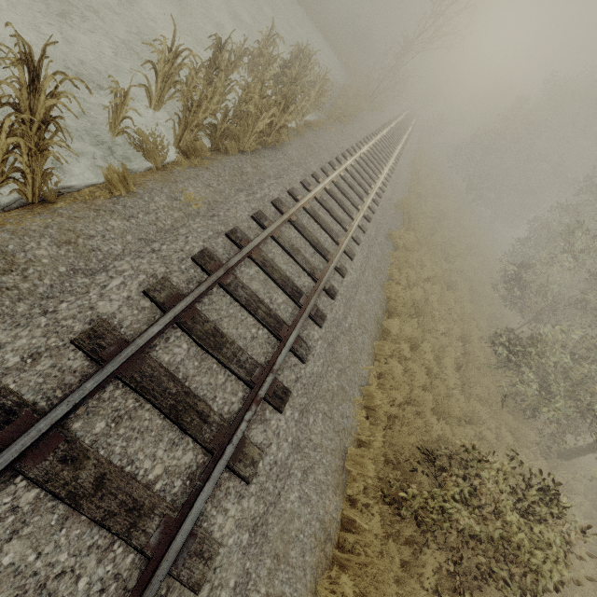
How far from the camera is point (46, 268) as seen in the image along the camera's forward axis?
3.41 meters

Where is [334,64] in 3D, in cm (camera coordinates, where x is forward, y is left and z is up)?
(2697, -324, 2111)

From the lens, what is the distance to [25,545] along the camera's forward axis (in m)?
2.26

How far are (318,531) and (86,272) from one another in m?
4.46

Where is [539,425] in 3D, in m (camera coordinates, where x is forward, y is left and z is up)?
(11.39, -9.20, -4.86)

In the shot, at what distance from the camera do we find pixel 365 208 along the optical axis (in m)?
10.2

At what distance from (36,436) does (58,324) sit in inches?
45.6

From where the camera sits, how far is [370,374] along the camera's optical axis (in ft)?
22.2

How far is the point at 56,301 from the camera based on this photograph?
3264 millimetres

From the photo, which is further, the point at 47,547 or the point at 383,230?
the point at 383,230

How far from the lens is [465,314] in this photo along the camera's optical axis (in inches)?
508

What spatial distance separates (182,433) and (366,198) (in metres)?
10.6

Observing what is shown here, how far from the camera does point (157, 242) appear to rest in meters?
4.51

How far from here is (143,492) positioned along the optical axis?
110 inches

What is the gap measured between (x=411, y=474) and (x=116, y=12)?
1392cm

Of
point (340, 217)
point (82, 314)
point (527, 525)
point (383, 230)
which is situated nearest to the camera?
point (82, 314)

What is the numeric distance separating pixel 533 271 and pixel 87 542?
2047 cm

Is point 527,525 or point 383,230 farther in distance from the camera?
point 383,230

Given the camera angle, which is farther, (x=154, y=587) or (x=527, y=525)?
(x=527, y=525)

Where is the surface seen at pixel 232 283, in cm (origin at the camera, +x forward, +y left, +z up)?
(484, 107, 25)

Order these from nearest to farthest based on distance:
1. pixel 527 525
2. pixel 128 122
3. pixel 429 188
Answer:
pixel 527 525
pixel 128 122
pixel 429 188

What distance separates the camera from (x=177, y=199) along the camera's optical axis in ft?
17.3
